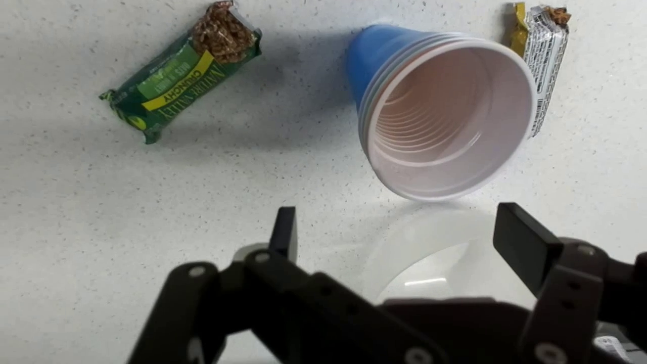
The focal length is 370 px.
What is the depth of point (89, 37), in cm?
26.8
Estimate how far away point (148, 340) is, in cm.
8.4
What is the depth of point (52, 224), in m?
0.351
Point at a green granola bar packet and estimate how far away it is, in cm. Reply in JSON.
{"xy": [176, 81], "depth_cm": 26.9}
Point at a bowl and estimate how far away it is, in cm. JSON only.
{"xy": [404, 263], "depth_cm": 35.0}
